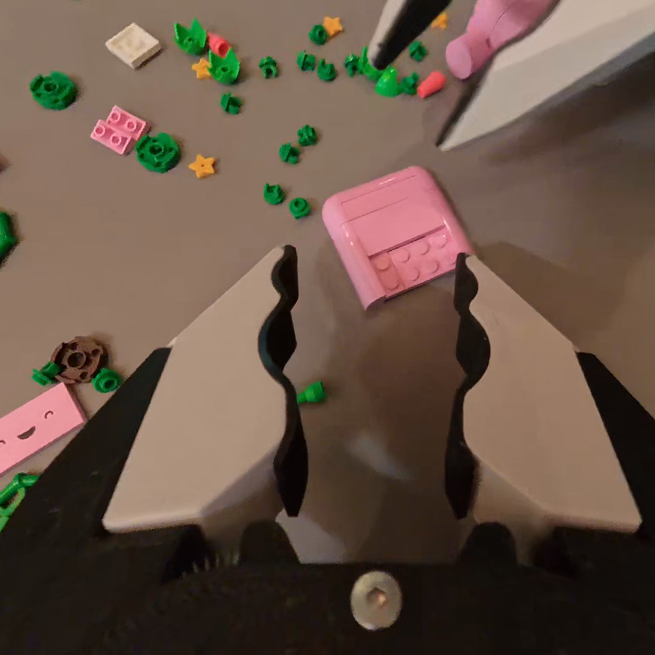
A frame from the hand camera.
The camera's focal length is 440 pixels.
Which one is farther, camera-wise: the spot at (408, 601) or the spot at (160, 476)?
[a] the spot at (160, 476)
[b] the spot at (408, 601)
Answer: a
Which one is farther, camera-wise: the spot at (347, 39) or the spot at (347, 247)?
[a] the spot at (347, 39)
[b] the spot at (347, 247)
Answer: a
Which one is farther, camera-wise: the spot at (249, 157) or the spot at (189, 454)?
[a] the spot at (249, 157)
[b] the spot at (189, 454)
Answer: a
